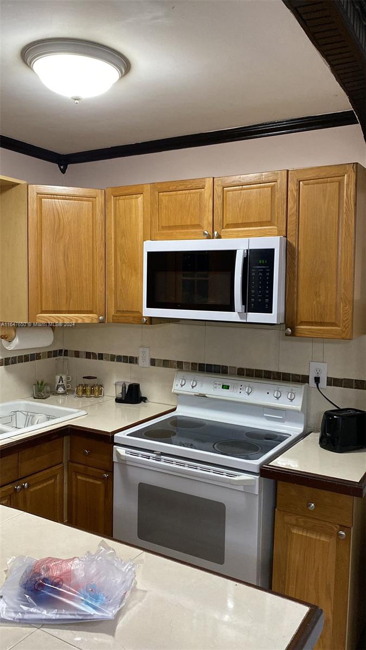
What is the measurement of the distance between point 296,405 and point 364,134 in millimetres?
1275

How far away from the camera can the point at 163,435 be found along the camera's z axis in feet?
8.29

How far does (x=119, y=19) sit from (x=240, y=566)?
2.08m

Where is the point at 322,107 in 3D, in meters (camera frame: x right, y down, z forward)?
(0.65, -1.02, 2.44)

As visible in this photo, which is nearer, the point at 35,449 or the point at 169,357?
the point at 35,449

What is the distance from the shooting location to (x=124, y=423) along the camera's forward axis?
8.76ft

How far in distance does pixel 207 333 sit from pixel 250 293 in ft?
2.11

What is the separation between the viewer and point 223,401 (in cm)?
280

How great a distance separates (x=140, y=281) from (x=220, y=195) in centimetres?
61

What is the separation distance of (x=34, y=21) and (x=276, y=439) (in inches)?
77.1

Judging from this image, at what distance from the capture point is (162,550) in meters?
2.35

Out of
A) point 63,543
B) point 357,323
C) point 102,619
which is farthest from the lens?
point 357,323

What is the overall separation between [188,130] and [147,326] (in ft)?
3.76

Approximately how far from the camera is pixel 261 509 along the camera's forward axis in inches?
83.1

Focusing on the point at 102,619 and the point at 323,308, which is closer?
the point at 102,619

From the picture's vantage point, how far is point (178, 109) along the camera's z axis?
2490 mm

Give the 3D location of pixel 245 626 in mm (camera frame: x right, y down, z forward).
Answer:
(127, 608, 1050)

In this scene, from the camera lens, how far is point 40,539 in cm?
136

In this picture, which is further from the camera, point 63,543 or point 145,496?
point 145,496

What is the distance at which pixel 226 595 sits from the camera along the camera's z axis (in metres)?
1.15

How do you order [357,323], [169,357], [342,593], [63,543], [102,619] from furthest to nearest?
[169,357] > [357,323] > [342,593] > [63,543] > [102,619]

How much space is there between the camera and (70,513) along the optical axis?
275cm

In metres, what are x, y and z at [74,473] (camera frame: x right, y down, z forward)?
(-0.57, 0.78, 2.72)
